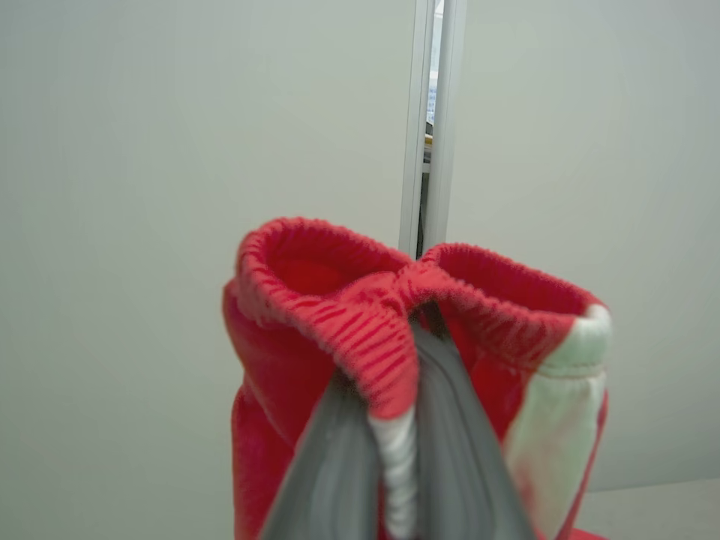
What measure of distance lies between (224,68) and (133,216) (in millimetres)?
246

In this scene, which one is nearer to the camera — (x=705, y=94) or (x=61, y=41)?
(x=61, y=41)

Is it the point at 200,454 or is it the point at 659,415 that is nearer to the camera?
the point at 200,454

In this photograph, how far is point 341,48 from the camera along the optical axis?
1.769 feet

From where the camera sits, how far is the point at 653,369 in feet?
2.251

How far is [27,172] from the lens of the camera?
1.750 ft

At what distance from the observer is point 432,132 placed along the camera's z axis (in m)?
0.575

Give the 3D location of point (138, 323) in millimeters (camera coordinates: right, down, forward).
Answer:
(-329, 80, 584)

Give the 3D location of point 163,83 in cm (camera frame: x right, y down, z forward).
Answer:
(-27.0, -25.7, 52.9)

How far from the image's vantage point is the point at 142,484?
629 mm

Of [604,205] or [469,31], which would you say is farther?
[604,205]

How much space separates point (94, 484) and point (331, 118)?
2.263 ft

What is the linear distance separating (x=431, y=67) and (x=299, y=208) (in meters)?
0.297

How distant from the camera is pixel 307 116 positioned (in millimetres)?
553

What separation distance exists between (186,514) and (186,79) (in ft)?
2.268

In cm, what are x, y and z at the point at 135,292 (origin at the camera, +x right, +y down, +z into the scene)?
(-32.9, 3.4, 57.5)

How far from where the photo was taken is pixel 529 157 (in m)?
0.586

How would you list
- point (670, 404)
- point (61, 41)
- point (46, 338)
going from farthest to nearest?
1. point (670, 404)
2. point (46, 338)
3. point (61, 41)

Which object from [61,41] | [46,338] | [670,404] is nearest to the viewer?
[61,41]

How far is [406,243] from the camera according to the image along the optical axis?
1.967 ft

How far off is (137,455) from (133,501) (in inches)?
3.40

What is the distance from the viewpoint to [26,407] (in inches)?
23.18

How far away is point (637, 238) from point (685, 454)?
1.790 feet
